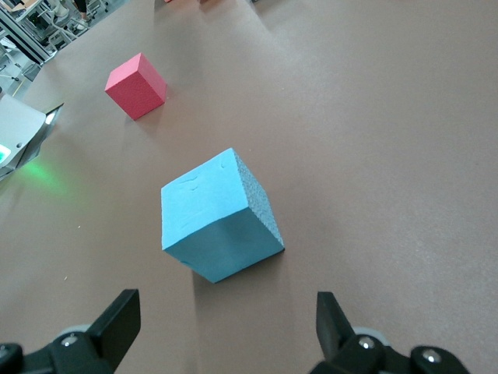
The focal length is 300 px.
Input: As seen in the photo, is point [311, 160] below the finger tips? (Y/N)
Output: N
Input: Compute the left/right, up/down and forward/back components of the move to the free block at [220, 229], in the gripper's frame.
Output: 0.8 centimetres to the left, 3.1 centimetres up and 2.9 centimetres forward
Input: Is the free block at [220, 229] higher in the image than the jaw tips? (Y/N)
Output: Y
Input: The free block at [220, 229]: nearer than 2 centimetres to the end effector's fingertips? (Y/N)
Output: N
